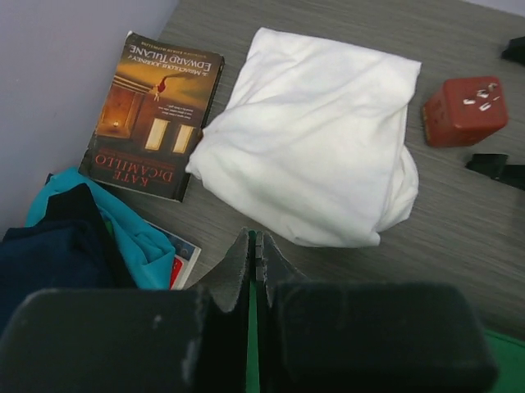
Q: Which side of the brown book, left or right in the camera view, faces away from the red block at pixel (465,112)?
A: left
Q: If a divider were set up midway between the red block at pixel (465,112) and the brown book, which compartment would the red block at pixel (465,112) end up in, from the camera's view: right or left?
A: right
